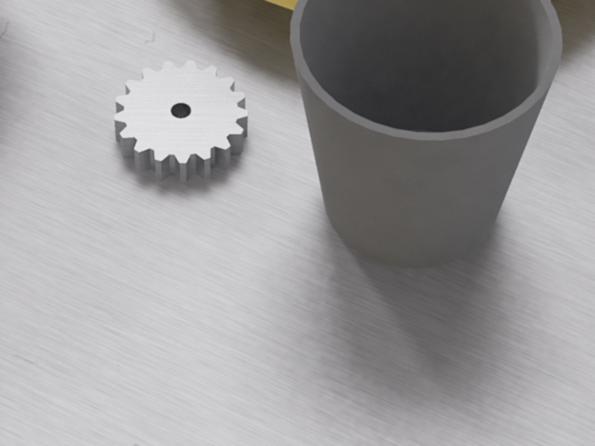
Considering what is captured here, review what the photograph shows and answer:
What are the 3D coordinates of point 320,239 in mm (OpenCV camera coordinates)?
(8, 6, 831)

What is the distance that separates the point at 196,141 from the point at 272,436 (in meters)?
0.115

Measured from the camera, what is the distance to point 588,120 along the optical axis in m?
0.865

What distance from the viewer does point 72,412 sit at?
0.787m

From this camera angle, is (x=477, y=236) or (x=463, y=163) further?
(x=477, y=236)

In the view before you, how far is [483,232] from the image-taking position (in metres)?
0.823

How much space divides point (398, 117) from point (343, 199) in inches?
2.35

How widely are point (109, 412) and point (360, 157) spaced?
115mm

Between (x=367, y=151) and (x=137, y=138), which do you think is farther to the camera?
(x=137, y=138)

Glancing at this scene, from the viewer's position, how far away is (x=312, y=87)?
0.762 meters

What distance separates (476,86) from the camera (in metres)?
0.832

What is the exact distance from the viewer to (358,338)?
80.7 centimetres

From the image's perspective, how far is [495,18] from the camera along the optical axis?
0.810m

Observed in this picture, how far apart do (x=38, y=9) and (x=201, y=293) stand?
14.1 centimetres

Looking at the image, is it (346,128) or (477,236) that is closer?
(346,128)

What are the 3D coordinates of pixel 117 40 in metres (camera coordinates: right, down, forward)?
(-0.065, -0.066, 0.884)

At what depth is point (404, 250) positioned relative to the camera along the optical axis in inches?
32.03
